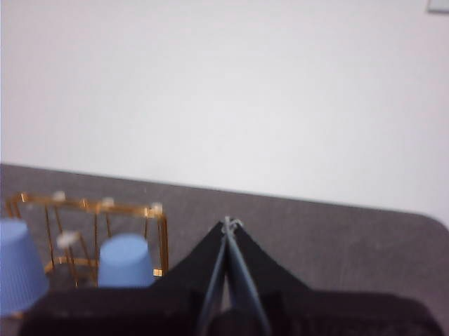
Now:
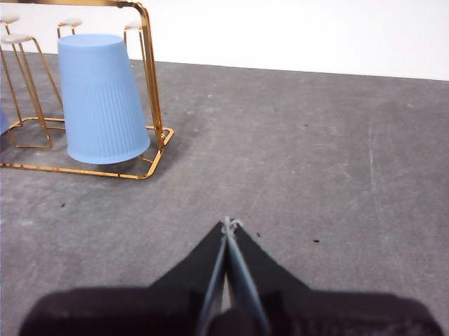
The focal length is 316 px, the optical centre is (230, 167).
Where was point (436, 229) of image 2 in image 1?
out of view
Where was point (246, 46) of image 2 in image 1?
[241, 174]
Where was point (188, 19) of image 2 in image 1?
[194, 152]
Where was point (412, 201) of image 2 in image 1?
out of view
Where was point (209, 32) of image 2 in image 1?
[211, 162]
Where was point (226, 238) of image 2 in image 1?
on the gripper
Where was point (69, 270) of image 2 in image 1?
out of view
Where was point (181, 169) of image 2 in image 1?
hidden
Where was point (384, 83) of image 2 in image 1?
[356, 214]
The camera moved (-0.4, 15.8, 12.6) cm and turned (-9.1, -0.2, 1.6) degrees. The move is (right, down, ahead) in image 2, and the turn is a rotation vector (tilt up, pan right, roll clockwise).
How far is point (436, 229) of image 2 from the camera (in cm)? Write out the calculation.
Match in image 1: out of view, so can't triangulate
Depth by eye ≈ 30.6 cm
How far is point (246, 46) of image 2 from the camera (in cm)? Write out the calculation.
Match in image 1: (241, 174)
Lens distortion: small
Without the rotation = (241, 174) rotated by (9.1, 0.2, -1.6) degrees = (242, 123)
Parallax in y = 123 - 46 = 77 px
Pixels from centre = 123 - 167 = -44 px
Depth = (focal length * move down - pixels from centre * move ahead) / parallax = (316 * 15.8 - (-44) * 12.6) / 77 = (4992.8 - (-554.4)) / 77 = 5547.2 / 77 = 72.0 cm
